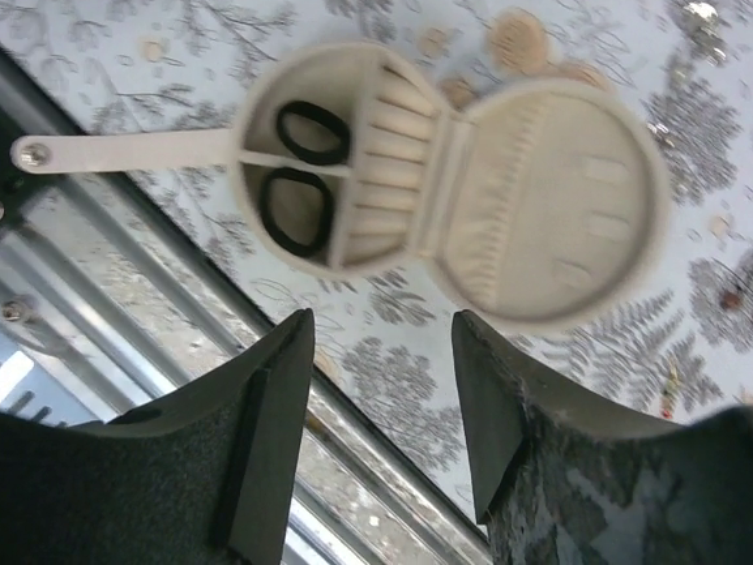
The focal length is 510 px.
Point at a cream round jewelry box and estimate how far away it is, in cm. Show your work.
Position in the image: (529, 193)
Edge pixels: (314, 275), (379, 46)
Size in the image = √((379 − 314)² + (275 − 46)²) = 238 px
Actual size ≈ 9.8 cm
Distance from the camera = focal length × actual size / size in the image = 510 × 9.8 / 238 = 21.0 cm
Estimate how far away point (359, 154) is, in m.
0.214
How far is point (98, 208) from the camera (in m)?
0.246
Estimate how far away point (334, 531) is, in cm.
26.7
